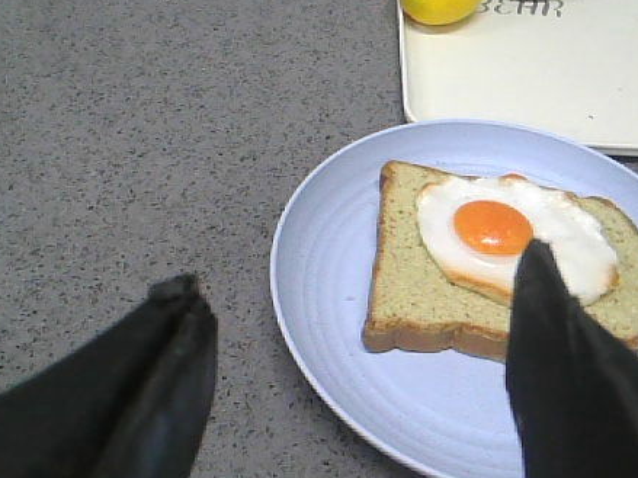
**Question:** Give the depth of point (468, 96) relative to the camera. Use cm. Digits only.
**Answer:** 48.5

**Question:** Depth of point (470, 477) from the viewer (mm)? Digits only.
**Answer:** 286

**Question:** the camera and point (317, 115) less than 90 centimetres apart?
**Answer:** yes

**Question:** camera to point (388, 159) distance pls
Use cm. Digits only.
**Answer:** 40.7

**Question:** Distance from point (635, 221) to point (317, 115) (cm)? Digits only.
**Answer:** 20.7

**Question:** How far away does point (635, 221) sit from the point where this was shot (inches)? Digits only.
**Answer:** 15.0

